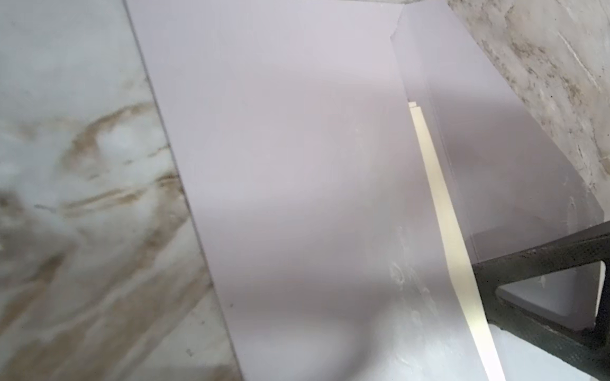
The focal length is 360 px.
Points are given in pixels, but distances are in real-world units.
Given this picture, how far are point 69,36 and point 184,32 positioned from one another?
0.092ft

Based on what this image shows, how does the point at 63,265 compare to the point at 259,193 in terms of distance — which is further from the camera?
the point at 259,193

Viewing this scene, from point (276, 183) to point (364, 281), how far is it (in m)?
0.04

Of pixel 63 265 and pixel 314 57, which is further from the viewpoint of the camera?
pixel 314 57

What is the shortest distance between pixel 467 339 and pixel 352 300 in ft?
0.19

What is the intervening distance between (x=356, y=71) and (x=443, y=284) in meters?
0.09

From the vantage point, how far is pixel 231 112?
0.11m

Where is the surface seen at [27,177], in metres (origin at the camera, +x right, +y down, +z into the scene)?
(-0.061, -0.002, 0.088)

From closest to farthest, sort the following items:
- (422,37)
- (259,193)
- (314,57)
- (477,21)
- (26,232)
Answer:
(26,232) < (259,193) < (314,57) < (422,37) < (477,21)

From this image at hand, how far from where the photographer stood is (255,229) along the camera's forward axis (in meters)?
0.11

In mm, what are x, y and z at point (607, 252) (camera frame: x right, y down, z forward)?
(114, 22, 120)

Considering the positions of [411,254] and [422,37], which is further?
[422,37]

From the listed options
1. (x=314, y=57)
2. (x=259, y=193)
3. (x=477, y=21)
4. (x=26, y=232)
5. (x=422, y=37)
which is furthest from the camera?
(x=477, y=21)

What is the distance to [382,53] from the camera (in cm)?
15.0

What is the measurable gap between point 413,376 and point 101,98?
0.13m

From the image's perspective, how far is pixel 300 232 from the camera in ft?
0.38

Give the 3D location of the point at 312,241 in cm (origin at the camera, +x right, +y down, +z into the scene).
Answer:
(0.3, 1.6, 11.6)

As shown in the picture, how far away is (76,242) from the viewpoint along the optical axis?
0.292 feet

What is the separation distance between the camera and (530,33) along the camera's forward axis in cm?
22.2

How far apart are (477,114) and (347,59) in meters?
0.08

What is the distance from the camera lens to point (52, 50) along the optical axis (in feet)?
0.32

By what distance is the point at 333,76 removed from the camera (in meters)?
0.14

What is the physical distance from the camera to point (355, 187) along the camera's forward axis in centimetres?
12.8
